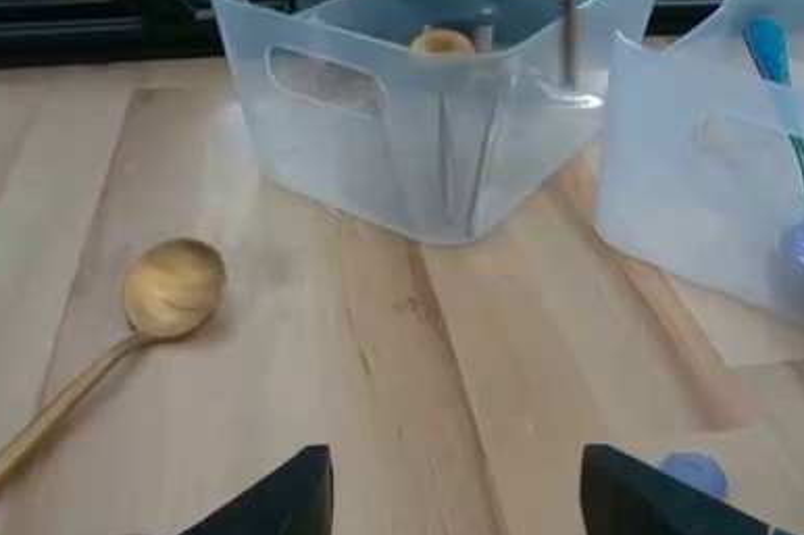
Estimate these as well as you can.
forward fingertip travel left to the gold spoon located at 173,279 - 0.13 m.
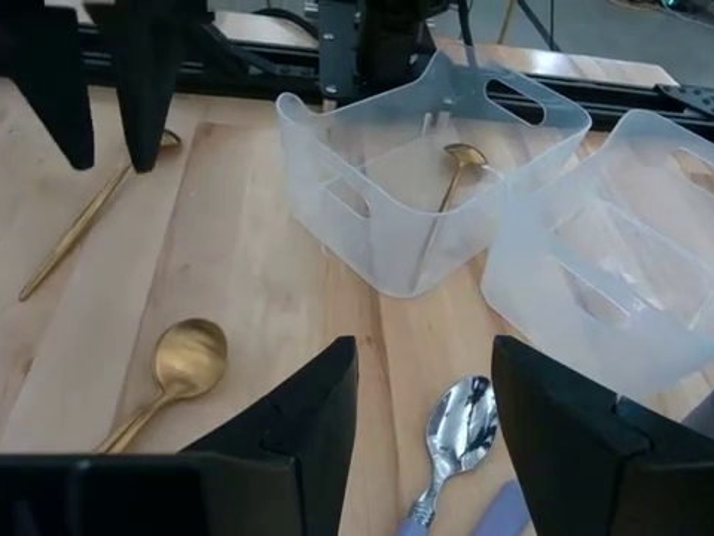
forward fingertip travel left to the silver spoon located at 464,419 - 0.11 m.
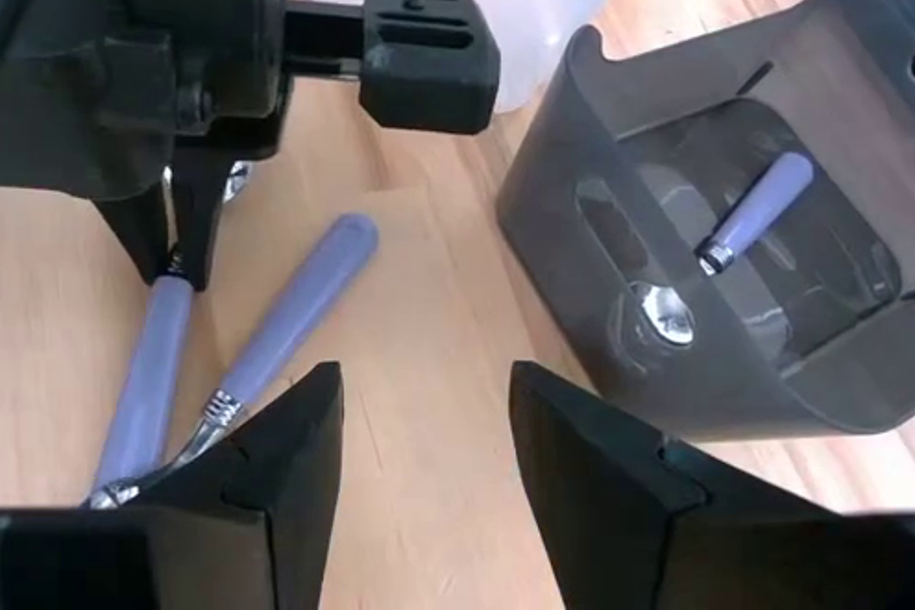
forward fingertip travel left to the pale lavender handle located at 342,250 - 0.12 m.
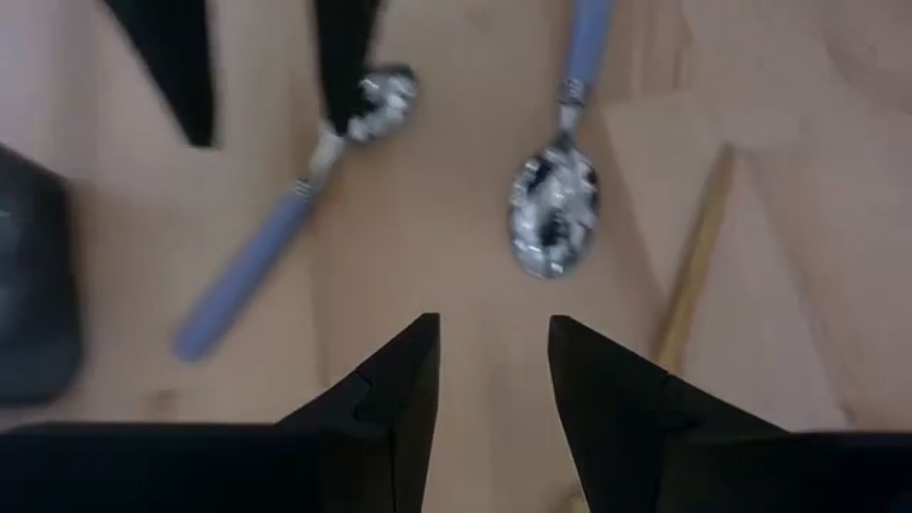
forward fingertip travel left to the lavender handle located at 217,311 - 0.09 m.
